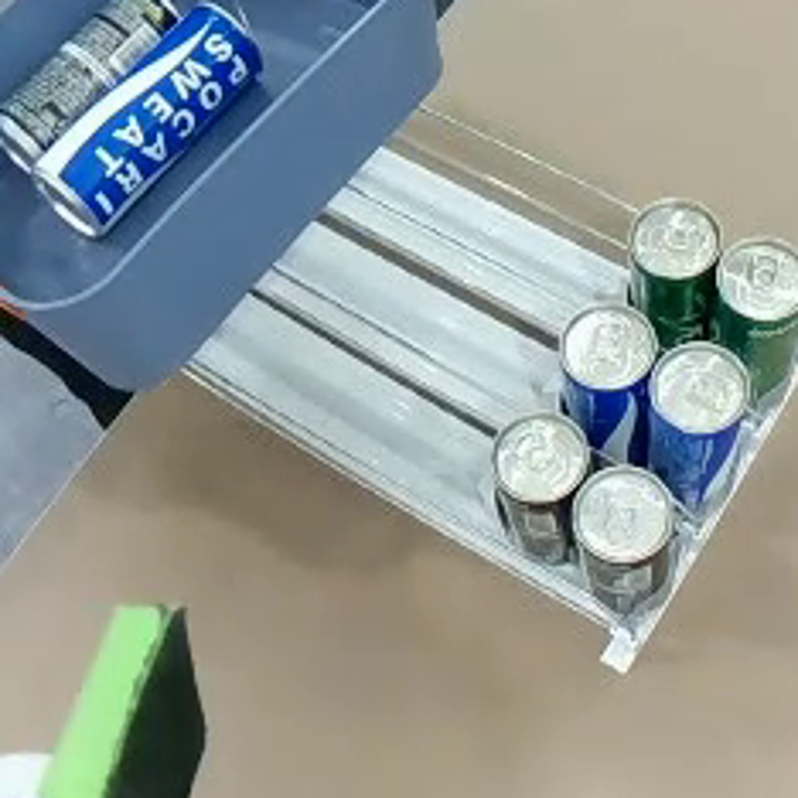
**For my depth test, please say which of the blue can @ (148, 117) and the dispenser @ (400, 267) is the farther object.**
That's the dispenser.

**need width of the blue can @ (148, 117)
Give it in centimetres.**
5 centimetres wide.

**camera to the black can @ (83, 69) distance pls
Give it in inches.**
I'd estimate 25 inches.

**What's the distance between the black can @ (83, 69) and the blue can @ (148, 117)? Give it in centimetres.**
My estimate is 6 centimetres.

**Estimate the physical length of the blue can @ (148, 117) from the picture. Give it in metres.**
around 0.14 metres

